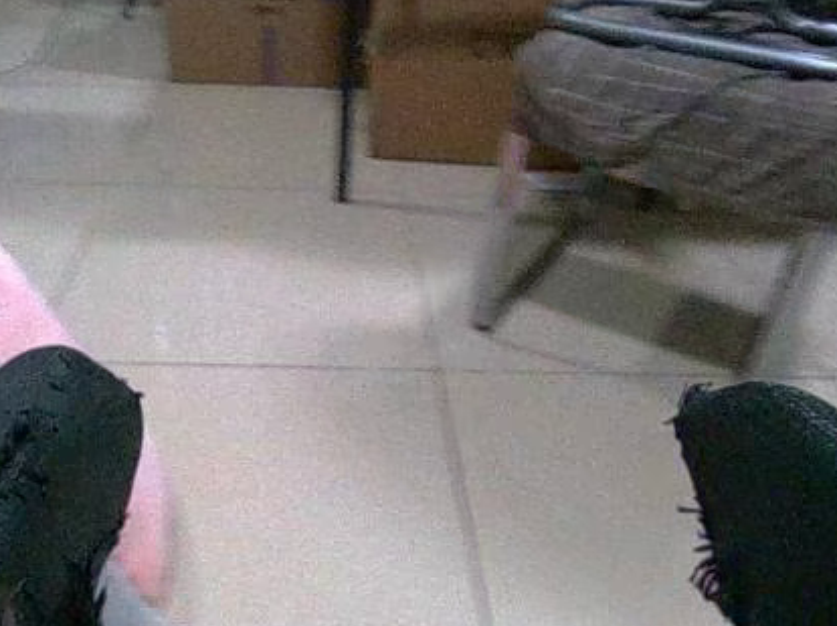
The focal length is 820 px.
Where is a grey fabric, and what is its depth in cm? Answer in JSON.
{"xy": [765, 144], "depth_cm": 80.9}
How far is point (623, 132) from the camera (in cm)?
86.9
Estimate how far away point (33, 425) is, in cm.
7.8
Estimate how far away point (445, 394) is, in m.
1.023
